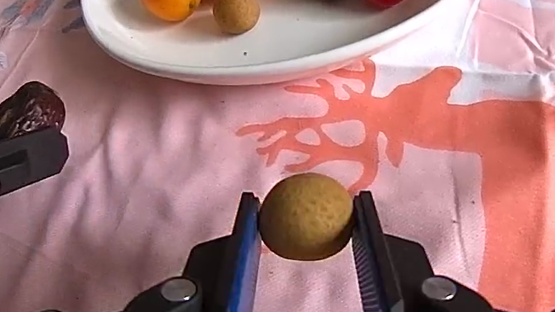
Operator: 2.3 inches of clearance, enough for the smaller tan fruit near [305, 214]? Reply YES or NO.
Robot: YES.
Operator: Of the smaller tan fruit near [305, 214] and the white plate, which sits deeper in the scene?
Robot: The white plate.
